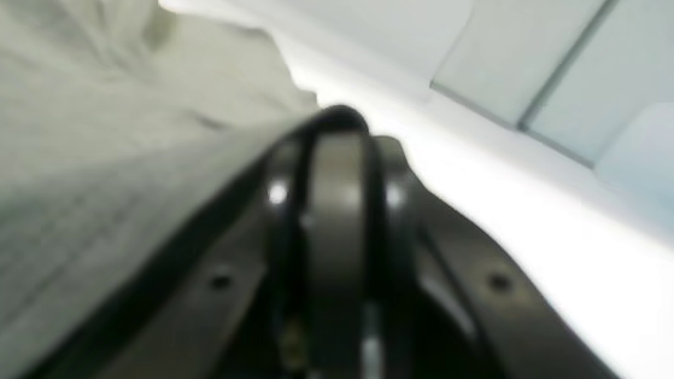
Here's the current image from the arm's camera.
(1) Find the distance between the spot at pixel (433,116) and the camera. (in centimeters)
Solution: about 60.4 centimeters
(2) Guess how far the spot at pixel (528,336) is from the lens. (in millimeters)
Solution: about 72 millimeters
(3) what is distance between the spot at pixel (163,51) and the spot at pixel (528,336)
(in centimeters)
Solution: about 40.2 centimeters
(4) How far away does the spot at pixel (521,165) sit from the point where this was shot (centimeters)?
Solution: about 60.9 centimeters
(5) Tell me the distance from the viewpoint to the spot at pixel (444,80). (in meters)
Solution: about 0.675 meters
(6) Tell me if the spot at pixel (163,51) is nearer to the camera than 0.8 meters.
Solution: yep
